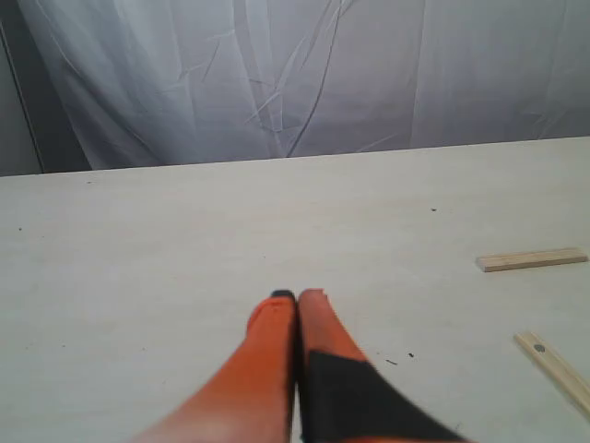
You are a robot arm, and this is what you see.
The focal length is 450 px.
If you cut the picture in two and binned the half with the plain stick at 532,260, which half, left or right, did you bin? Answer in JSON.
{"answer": "right"}

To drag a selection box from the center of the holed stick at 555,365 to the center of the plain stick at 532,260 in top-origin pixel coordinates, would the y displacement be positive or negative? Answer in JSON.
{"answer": "negative"}

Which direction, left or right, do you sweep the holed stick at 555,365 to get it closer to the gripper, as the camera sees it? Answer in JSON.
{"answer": "left"}

